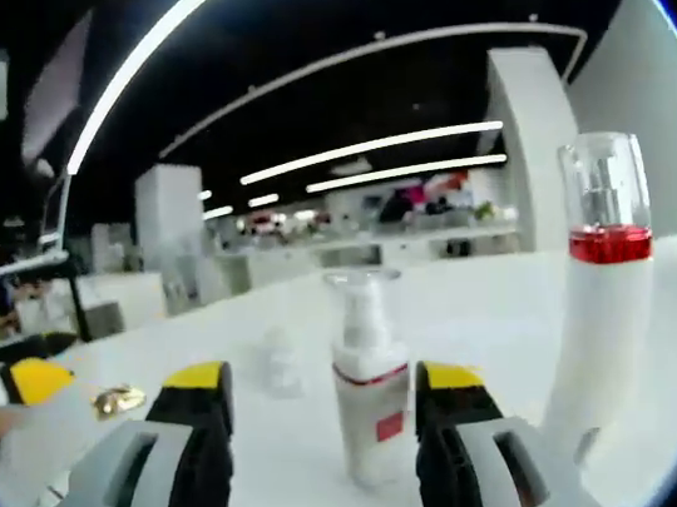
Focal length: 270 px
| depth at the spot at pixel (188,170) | 172.2 inches. |
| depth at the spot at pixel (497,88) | 81.7 inches. |
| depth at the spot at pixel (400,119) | 147.0 inches. |
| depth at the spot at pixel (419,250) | 87.1 inches. |
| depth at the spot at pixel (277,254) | 113.5 inches. |
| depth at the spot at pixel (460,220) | 149.3 inches. |
